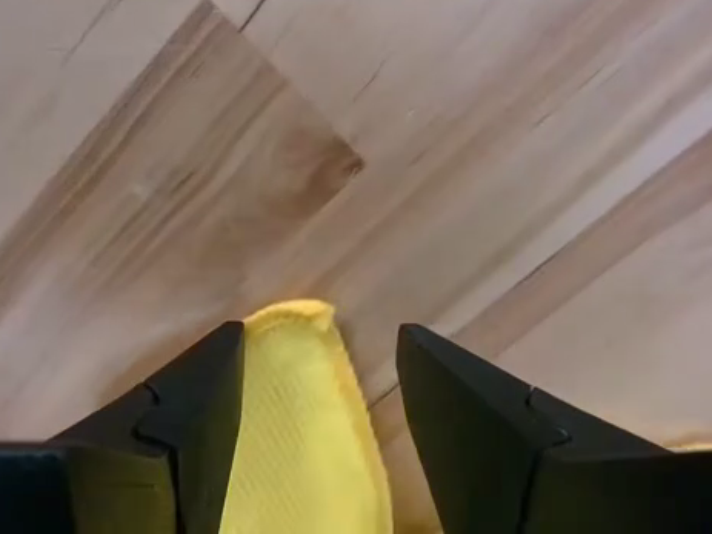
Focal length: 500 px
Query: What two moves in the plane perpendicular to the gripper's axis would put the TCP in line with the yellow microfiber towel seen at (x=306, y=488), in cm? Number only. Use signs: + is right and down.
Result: -0.4, 4.7
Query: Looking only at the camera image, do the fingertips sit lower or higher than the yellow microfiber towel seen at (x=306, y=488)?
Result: higher
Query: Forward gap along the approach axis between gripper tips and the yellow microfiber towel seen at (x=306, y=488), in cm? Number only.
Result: 0.8
